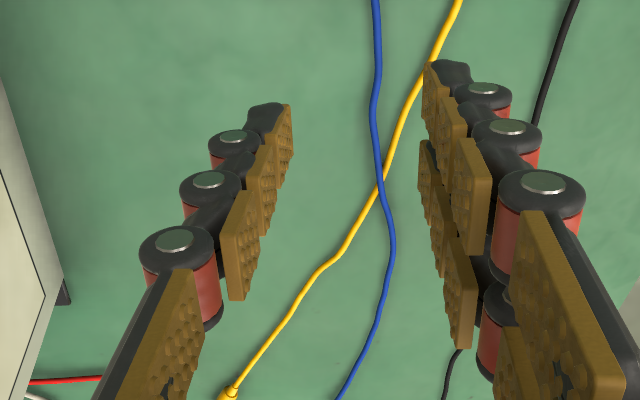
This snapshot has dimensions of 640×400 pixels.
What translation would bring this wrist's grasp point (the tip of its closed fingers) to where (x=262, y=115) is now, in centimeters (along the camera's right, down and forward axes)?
(-2.8, -1.2, 0.4)

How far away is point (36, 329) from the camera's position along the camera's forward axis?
312 millimetres

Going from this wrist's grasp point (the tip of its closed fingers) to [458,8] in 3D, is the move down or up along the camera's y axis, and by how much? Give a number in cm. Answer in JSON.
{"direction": "up", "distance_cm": 7.8}

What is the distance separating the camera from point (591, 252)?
39.8 cm

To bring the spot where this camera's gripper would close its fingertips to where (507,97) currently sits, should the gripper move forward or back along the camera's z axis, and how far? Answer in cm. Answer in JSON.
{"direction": "back", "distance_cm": 2.6}

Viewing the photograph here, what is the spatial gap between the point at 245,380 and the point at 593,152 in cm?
30.6

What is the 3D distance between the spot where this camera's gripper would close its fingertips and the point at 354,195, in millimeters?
174

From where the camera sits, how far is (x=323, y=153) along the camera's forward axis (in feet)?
1.05

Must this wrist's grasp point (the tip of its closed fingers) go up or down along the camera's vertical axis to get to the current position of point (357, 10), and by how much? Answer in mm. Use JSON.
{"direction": "up", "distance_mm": 77}

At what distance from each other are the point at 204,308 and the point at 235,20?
0.18m

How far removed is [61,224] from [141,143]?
0.08 meters

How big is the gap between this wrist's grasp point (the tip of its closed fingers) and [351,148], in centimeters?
15.2

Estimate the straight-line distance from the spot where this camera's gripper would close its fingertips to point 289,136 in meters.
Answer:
0.03

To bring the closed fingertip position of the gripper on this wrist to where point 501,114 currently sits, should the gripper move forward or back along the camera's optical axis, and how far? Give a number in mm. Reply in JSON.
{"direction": "back", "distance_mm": 25}

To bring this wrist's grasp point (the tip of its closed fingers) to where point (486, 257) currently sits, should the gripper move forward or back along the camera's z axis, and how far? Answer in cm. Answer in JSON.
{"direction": "back", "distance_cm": 4.0}

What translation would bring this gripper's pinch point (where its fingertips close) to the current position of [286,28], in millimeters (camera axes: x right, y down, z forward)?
(-26, -69, 103)

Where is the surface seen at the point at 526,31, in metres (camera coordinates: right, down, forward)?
(0.104, -0.085, 0.285)

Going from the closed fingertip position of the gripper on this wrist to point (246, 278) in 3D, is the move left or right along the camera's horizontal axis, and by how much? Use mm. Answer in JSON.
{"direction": "left", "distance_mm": 27}

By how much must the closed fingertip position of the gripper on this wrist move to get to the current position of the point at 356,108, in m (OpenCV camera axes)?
(0.009, -0.036, 0.135)

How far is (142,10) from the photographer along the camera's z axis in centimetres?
25.8
